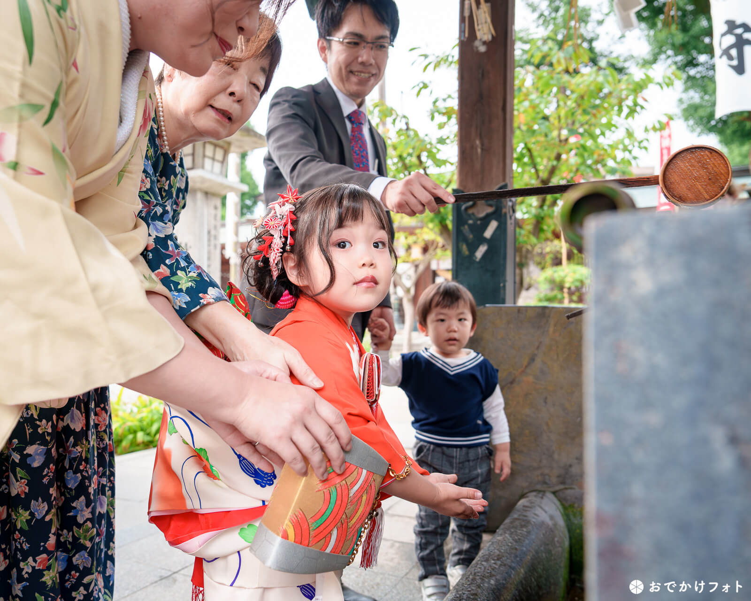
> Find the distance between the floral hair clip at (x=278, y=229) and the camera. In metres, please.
1.20
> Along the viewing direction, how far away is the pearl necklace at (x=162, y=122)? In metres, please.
1.16
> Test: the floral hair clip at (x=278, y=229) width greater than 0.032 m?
Yes
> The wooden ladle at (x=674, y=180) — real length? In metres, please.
0.39
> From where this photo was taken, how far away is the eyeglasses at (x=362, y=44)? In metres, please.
1.69
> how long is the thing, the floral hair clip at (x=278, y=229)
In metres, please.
0.15
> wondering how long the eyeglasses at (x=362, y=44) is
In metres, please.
0.16
